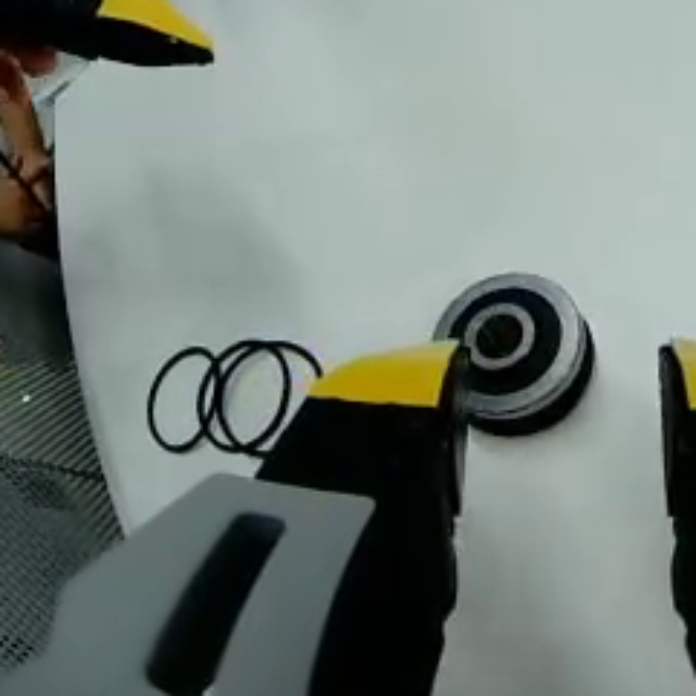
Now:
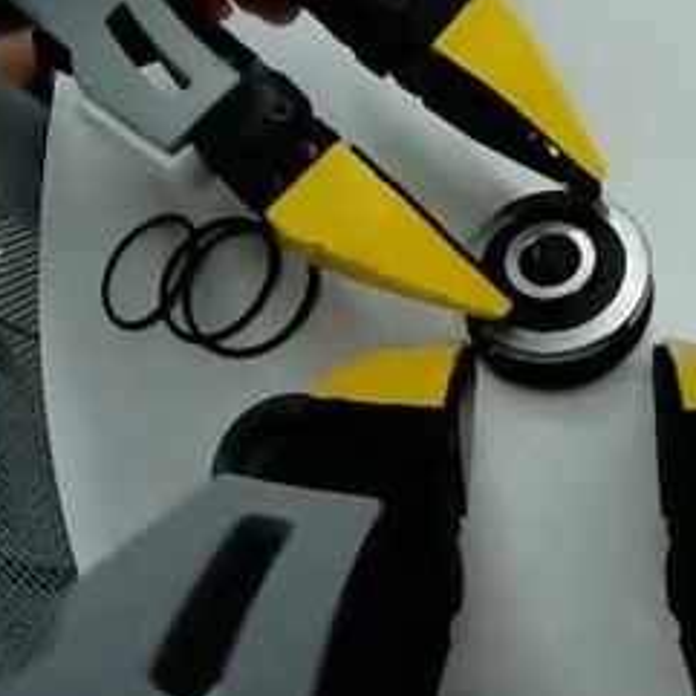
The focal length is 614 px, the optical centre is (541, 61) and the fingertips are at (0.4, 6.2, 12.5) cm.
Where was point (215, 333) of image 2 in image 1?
[252, 441]
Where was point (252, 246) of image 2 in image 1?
[265, 363]
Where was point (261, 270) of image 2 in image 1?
[277, 381]
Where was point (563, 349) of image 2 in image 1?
[521, 405]
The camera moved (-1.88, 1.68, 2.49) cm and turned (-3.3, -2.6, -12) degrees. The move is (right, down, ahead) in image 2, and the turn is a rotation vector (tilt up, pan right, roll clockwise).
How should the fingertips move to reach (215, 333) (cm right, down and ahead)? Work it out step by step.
In image 1: (252, 441)
Lens distortion: too large to triangulate
Depth by eye ~ 13.8 cm
Right of the camera ~ -8.9 cm
Down from the camera ~ 7.4 cm
From the fingertips = (right, down, depth) - fingertips = (-8.9, 7.4, 13.8) - (0.4, 6.2, 12.5) = (-9.3, 1.2, 1.3) cm
Between the fingers? no
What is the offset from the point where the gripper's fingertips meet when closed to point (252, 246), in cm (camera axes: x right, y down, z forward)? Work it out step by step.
In image 1: (265, 363)
Lens distortion: too large to triangulate
Depth by eye ~ 16.3 cm
Right of the camera ~ -8.6 cm
Down from the camera ~ 5.5 cm
From the fingertips = (right, down, depth) - fingertips = (-8.6, 5.5, 16.3) - (0.4, 6.2, 12.5) = (-9.0, -0.7, 3.8) cm
Between the fingers? no
